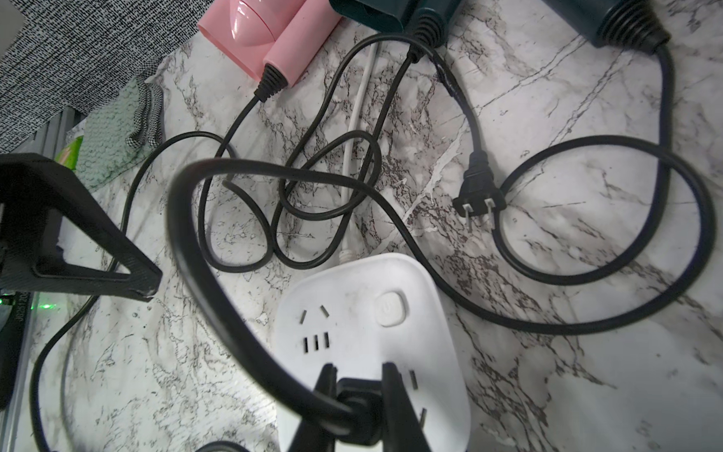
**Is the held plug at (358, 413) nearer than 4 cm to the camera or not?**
no

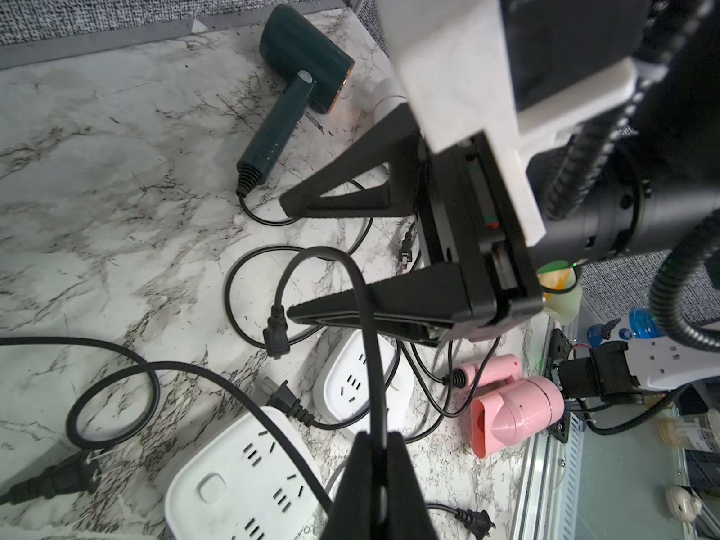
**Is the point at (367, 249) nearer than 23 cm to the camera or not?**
no

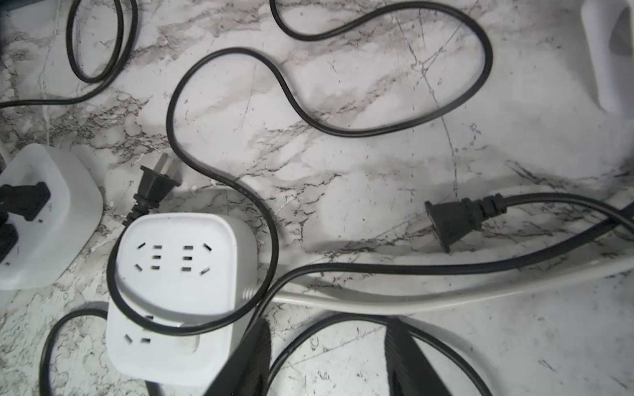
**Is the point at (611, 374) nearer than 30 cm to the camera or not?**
yes

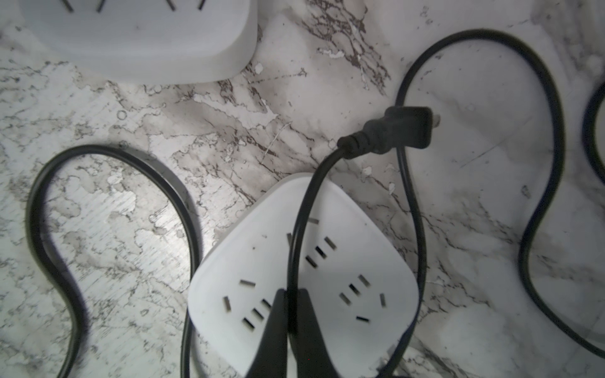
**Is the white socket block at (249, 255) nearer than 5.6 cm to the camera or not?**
no

